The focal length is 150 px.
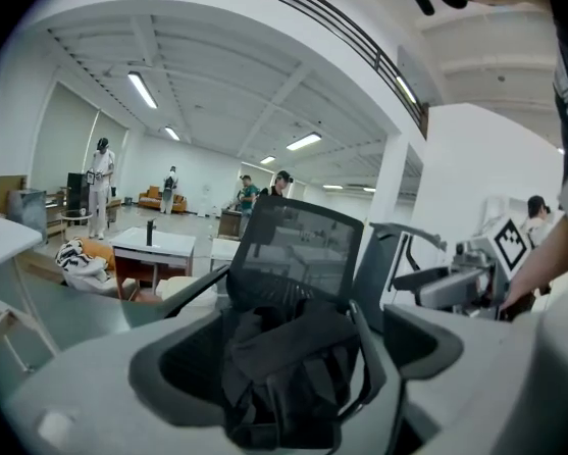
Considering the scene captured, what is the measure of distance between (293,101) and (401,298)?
10.266ft

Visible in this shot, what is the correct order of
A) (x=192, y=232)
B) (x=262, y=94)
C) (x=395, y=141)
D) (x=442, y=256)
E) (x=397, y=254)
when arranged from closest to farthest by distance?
(x=397, y=254), (x=442, y=256), (x=395, y=141), (x=262, y=94), (x=192, y=232)

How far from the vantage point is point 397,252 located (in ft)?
3.984

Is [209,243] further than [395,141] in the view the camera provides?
Yes

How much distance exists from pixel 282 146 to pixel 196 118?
251.3 centimetres

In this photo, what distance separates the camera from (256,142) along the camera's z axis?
175.64 inches

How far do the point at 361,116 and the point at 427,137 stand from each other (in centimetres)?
149.7

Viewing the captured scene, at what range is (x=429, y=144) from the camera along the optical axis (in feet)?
6.444

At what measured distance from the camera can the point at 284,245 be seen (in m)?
0.644

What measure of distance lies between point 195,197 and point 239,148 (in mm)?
2332

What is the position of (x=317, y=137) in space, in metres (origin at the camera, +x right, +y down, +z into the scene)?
(0.588, -1.676, 2.580)

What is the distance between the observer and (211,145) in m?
4.961

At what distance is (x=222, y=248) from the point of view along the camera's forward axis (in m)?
1.274

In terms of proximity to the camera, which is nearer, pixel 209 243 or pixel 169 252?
pixel 169 252

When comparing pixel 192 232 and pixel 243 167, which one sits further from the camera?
pixel 243 167

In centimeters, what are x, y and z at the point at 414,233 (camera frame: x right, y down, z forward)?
(119.8, 4.1, 113.3)

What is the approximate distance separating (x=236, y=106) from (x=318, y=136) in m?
1.794

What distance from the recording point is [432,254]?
1.037 m

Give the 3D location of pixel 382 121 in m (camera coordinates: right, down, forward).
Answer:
(1.310, -1.478, 1.629)

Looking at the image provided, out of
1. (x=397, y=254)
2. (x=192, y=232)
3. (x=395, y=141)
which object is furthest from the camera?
(x=192, y=232)

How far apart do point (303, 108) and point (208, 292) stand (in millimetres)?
2968

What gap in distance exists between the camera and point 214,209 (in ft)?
18.112

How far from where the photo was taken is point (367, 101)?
1395 millimetres
